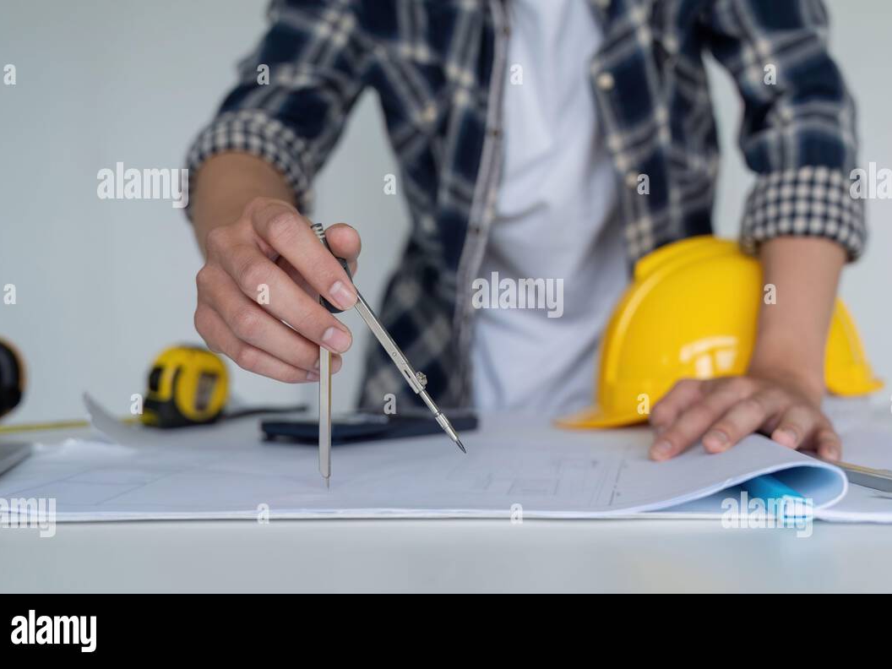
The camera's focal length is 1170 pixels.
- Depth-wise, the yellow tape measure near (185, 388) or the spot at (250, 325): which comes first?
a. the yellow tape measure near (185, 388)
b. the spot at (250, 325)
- b. the spot at (250, 325)
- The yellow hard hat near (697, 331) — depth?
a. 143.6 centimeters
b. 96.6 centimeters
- b. 96.6 centimeters
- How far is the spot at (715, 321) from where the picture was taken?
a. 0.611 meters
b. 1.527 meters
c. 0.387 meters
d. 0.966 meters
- d. 0.966 meters
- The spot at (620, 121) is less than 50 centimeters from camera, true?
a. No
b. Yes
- a. No
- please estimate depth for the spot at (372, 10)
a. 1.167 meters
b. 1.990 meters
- a. 1.167 meters
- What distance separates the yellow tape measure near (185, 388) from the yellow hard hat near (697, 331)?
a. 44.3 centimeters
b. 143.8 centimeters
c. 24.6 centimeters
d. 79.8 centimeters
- a. 44.3 centimeters
